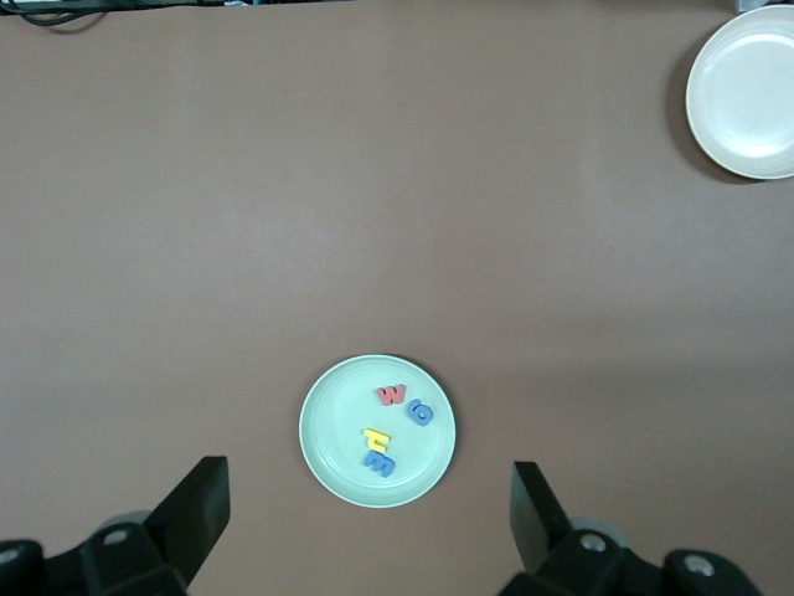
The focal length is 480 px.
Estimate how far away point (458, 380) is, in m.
0.63
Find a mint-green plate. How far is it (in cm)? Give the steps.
Pixel: (343, 406)
Opposite edges: (299, 431), (454, 431)
Apparent size = 454 - 299 = 155 px
Real size: about 20.0 cm
Depth = focal length * real size / apparent size = 480 * 20.0 / 155 = 61.9 cm
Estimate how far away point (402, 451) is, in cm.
63.5
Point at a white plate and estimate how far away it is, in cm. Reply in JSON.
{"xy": [740, 87], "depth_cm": 58.2}
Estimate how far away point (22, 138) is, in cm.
63.9
